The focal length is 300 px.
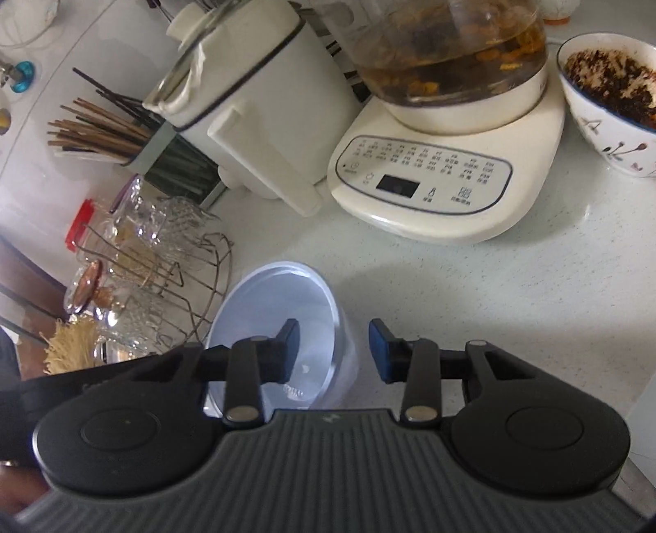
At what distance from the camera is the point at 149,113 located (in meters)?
0.346

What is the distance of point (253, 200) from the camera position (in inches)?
14.01

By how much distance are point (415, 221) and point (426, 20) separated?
12.1 centimetres

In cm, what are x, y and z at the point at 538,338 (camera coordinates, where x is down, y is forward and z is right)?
(4.9, 13.8, 11.6)

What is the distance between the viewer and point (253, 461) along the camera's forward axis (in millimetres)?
42

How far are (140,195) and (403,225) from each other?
0.241 metres

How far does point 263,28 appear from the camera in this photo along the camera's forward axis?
186 millimetres

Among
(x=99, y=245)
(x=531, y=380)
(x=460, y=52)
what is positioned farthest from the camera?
(x=99, y=245)

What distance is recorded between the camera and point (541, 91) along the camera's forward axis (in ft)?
0.499

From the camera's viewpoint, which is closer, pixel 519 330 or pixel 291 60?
pixel 519 330

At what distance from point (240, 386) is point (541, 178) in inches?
7.26

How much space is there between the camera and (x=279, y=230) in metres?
0.302

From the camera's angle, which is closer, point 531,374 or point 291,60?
point 531,374

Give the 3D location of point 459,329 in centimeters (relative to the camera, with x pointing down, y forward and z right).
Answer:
(4.7, 16.8, 7.6)

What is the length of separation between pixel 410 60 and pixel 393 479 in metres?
0.198

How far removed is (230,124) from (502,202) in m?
0.174

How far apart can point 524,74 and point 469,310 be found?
15.6cm

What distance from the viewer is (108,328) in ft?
0.805

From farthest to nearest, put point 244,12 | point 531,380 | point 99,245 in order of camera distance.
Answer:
point 99,245 → point 244,12 → point 531,380

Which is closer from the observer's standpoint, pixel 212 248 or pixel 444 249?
pixel 444 249

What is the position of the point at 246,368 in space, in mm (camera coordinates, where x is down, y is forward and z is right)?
(32, 75, -23)

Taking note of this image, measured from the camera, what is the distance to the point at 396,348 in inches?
3.86

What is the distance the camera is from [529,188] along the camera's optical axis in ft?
0.478
